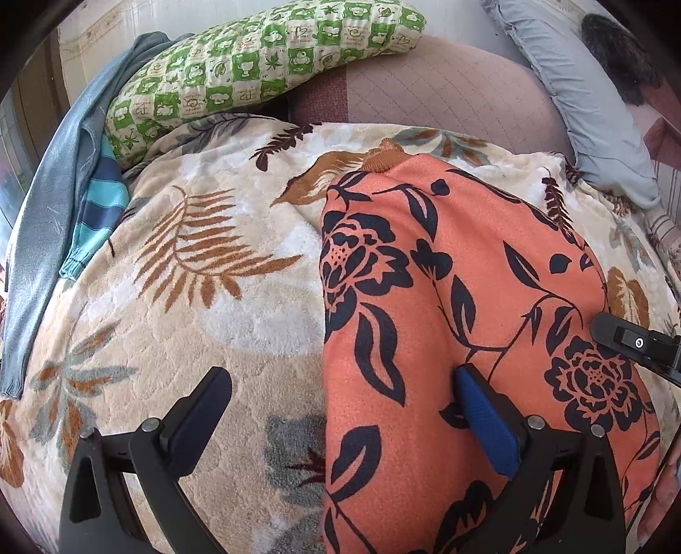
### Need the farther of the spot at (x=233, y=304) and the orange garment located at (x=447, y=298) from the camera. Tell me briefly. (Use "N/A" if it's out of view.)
The spot at (x=233, y=304), by depth.

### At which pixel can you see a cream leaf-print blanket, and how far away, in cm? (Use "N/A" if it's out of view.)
(x=213, y=333), 15.1 cm

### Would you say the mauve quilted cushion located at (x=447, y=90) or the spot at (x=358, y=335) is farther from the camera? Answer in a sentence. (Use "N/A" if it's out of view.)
The mauve quilted cushion located at (x=447, y=90) is further.

